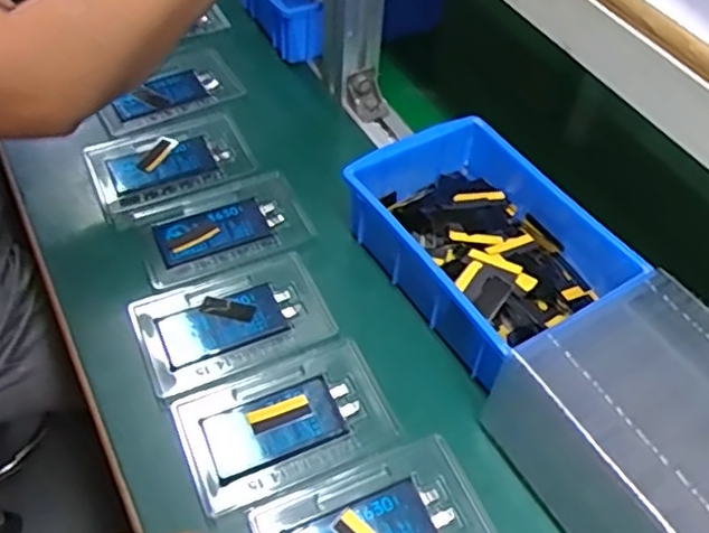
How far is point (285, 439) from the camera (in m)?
0.447
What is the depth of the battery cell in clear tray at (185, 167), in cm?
58.9
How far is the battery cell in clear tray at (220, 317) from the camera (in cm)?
49.4
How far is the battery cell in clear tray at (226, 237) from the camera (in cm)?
55.0
